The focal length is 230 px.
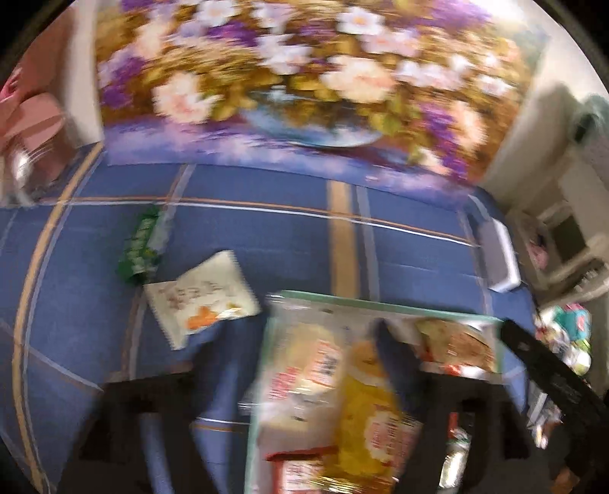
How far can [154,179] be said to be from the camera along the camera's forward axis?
25.1 centimetres

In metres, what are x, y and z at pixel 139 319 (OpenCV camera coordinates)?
(-0.154, 0.056, 0.175)

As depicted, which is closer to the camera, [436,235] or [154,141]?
[154,141]

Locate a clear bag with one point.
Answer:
[300,372]

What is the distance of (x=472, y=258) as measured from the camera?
0.955ft

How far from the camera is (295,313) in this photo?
176 millimetres

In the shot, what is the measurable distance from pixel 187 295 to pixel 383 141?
0.274m

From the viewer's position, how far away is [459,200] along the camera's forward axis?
31.0cm

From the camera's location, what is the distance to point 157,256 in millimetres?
199

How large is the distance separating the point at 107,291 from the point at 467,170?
48.4 cm

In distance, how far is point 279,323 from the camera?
17.0cm

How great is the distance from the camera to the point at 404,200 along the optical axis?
1.029ft

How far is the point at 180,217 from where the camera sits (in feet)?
0.763

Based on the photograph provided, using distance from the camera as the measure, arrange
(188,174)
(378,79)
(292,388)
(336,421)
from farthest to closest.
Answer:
(188,174)
(378,79)
(336,421)
(292,388)

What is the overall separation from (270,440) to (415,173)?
0.352 m

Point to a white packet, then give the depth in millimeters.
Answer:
[201, 294], 185 millimeters

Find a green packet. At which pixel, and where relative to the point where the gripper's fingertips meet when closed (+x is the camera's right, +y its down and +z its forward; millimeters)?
(141, 246), offset (-141, -46, 37)

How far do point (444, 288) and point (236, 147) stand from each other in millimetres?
313

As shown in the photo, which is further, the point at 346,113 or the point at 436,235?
the point at 436,235

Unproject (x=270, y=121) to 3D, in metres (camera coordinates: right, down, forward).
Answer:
(-0.039, -0.160, 0.233)
